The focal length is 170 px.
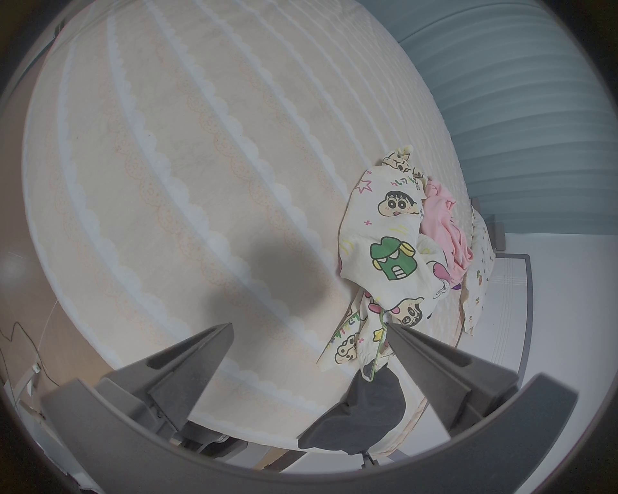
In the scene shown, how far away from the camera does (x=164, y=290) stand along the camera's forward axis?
106 mm

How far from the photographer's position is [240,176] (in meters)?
0.138

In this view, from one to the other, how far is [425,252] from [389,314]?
8.8cm

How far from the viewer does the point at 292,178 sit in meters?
0.166

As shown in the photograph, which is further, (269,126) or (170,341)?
(269,126)

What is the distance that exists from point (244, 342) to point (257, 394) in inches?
2.85

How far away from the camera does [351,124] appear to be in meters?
0.212

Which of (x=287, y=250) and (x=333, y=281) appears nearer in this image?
(x=287, y=250)

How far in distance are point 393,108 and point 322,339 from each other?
0.479 meters

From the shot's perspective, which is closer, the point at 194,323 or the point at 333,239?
the point at 194,323

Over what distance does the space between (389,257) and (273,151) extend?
0.156 metres

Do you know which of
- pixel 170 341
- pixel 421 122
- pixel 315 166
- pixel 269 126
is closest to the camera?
pixel 170 341

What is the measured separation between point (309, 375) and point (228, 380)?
10.1 centimetres

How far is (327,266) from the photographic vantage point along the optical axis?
0.628 ft

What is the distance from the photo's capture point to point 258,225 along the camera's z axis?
14.9cm

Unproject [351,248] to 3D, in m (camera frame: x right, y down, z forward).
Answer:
(0.047, 0.002, 0.179)

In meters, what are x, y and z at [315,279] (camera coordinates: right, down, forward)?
(0.009, 0.036, 0.183)

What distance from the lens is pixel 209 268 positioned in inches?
4.99

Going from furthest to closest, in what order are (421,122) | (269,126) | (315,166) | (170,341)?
1. (421,122)
2. (315,166)
3. (269,126)
4. (170,341)

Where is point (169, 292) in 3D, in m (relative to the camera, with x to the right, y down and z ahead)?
(-0.111, 0.036, 0.108)

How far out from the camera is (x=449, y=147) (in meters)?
0.585

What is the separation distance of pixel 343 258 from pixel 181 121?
215mm

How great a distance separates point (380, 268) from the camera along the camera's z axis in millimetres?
149
